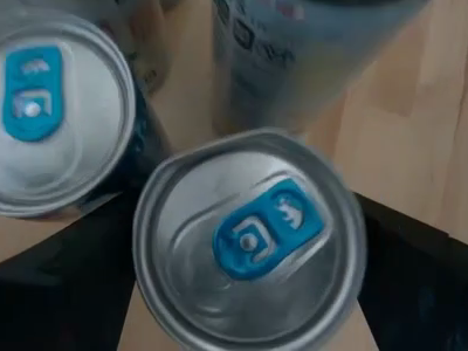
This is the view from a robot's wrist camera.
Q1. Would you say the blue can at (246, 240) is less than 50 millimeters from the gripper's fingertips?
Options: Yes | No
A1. Yes

